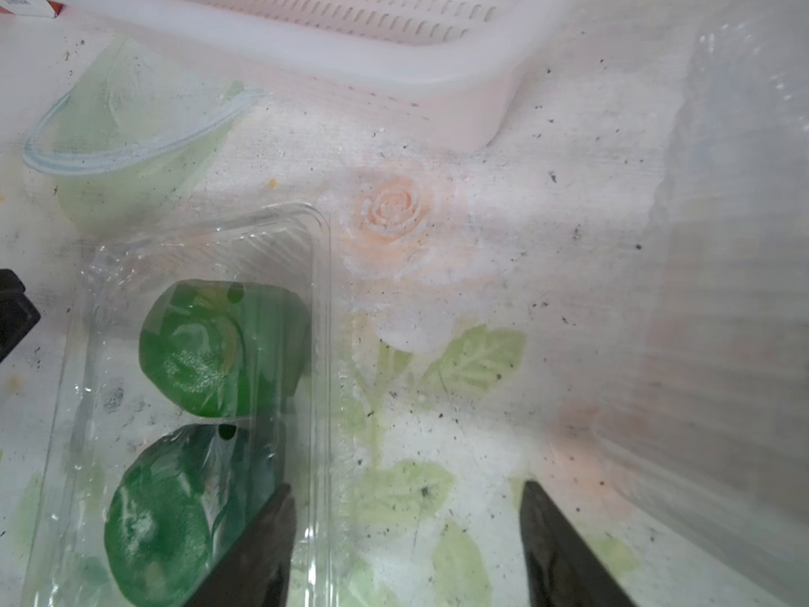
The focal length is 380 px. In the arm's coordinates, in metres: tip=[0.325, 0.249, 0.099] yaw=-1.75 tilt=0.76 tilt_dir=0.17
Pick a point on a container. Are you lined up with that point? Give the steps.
Container: pixel (269, 248)
Where the gripper would land, going straight down: (466, 445)
Error right in the picture ≈ -0.119 m
Error up in the picture ≈ 0.100 m
Picture right, in the arm's axes = (cos(yaw), sin(yaw)) = (cos(-1.75), sin(-1.75)) = (-0.178, -0.984)
Picture up, in the arm's axes = (-sin(yaw), cos(yaw)) = (0.984, -0.178)
Move = error right × picture right + error up × picture up = -0.119 × (-0.178, -0.984) + 0.100 × (0.984, -0.178) = (0.120, 0.099) m
New position = tip + move = (0.325, 0.249) + (0.120, 0.099) = (0.445, 0.348) m
Distance to move = √(0.120² + 0.099²) = 0.156 m
Lined up (within 0.02 m)? 0.156 ≥ 0.02, so no
